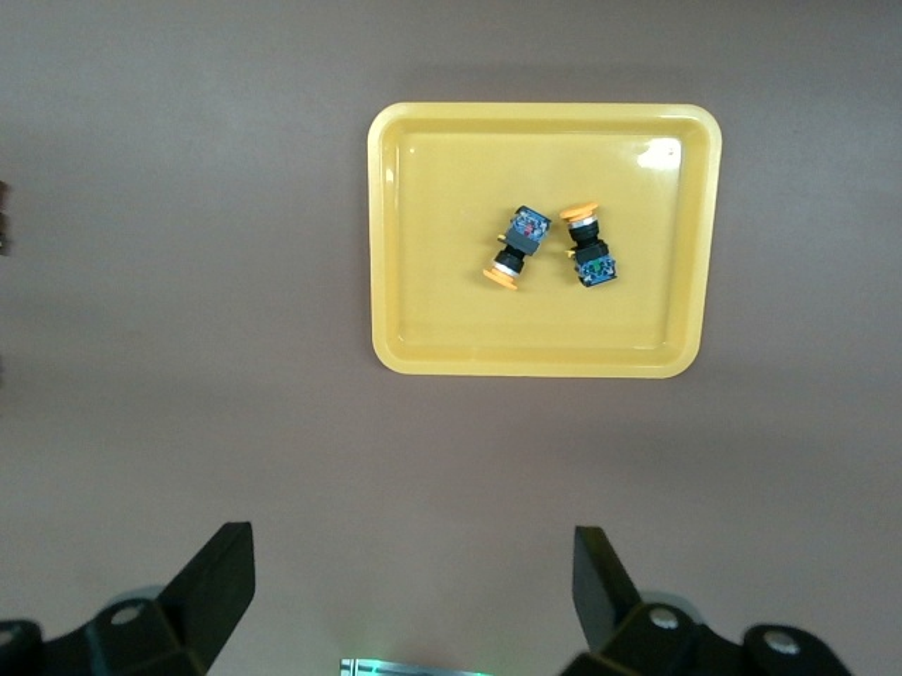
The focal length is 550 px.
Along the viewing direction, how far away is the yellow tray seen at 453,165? 54.7 centimetres.
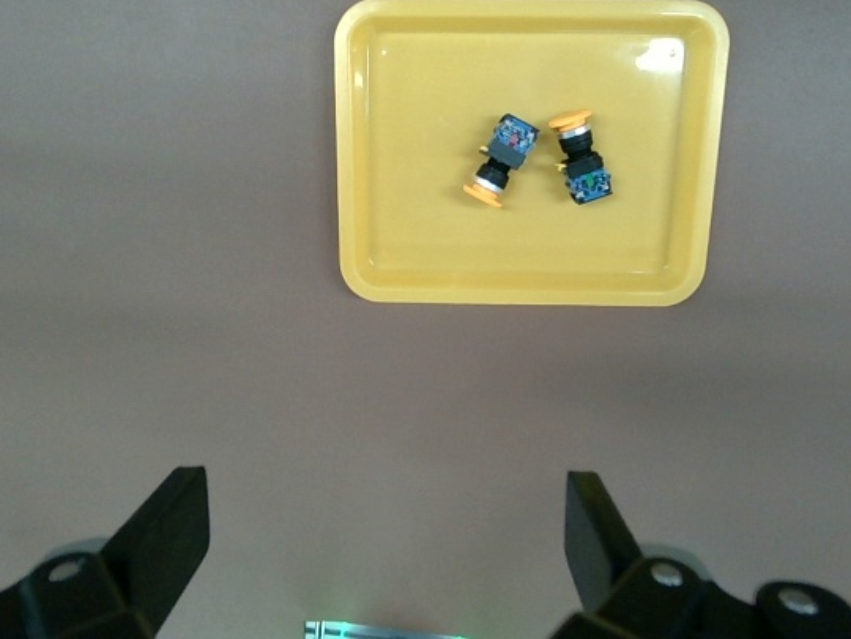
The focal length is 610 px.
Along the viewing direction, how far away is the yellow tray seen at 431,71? 54.9 centimetres.
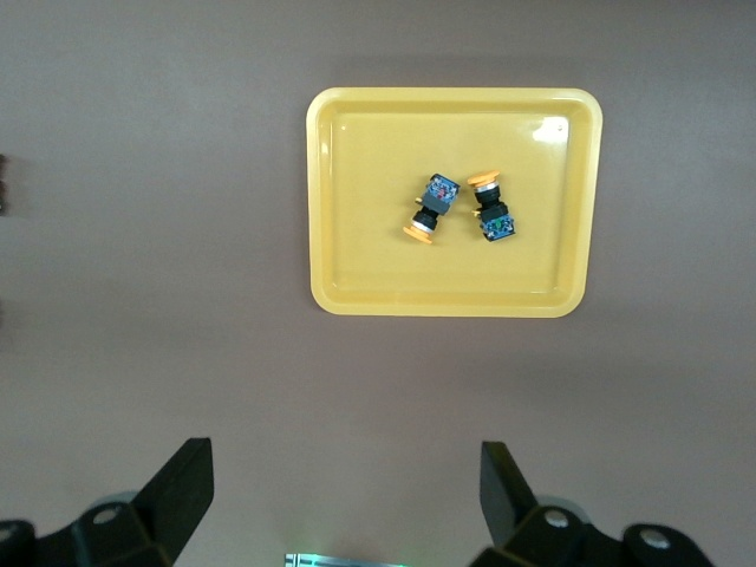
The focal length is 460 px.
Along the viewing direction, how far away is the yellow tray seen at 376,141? 54.9 centimetres.
